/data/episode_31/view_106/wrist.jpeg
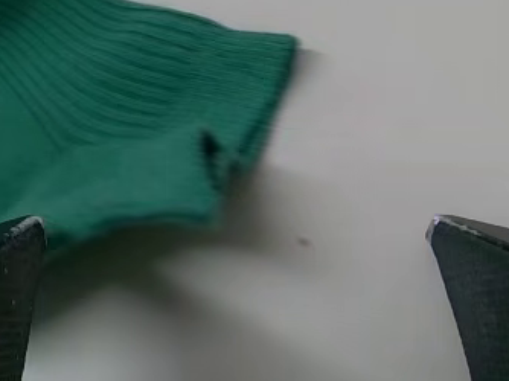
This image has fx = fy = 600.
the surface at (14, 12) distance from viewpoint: 17.1 centimetres
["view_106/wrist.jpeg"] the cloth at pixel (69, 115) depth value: 15.0 centimetres
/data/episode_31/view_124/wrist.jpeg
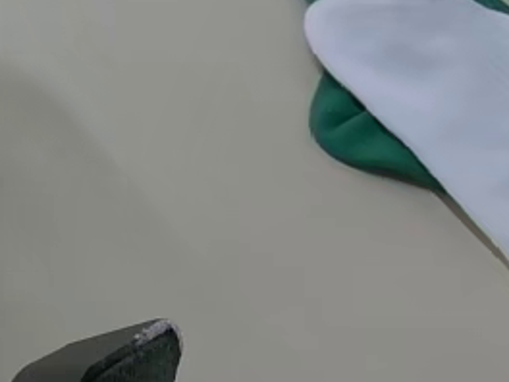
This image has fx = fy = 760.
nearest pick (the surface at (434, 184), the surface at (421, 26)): the surface at (434, 184)
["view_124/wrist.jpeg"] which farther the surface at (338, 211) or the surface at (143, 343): the surface at (338, 211)
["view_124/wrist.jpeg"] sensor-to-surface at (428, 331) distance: 19.7 centimetres
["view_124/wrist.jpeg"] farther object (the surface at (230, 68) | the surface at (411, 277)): the surface at (230, 68)
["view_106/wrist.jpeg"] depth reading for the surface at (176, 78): 14.0 centimetres
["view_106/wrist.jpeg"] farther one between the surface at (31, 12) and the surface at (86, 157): the surface at (31, 12)
